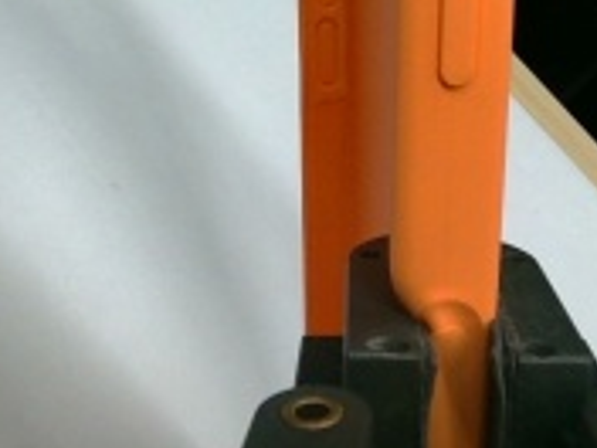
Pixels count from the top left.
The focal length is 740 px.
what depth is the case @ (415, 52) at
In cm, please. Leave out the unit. 7.0
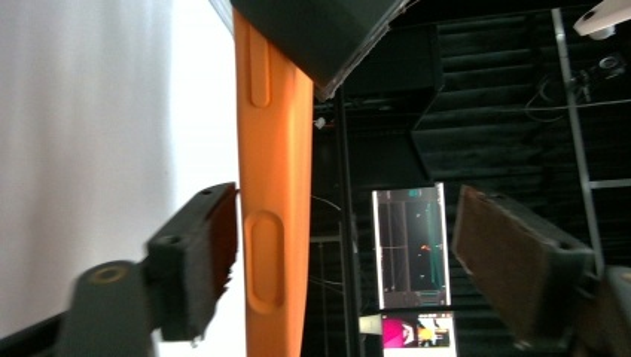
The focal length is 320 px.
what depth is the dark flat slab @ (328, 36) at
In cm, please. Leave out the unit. 5.4
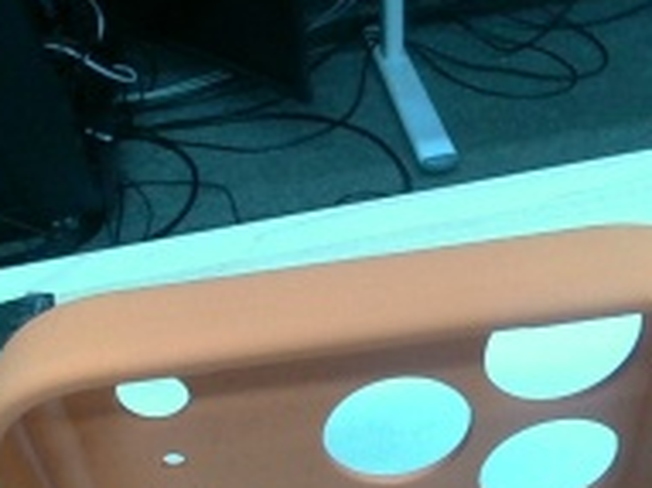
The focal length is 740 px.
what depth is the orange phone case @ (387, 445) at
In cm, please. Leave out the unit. 22.3
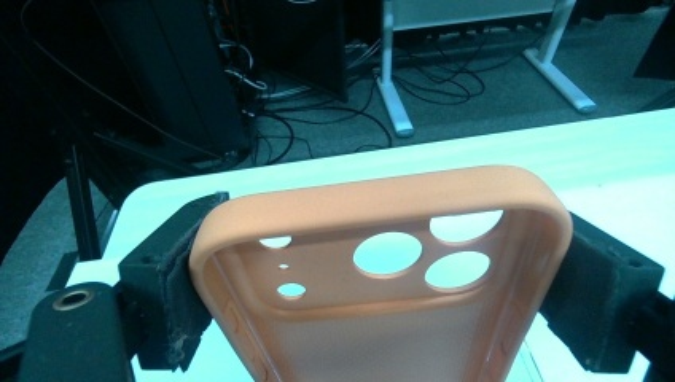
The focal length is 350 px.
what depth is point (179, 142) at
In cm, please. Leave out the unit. 120.4
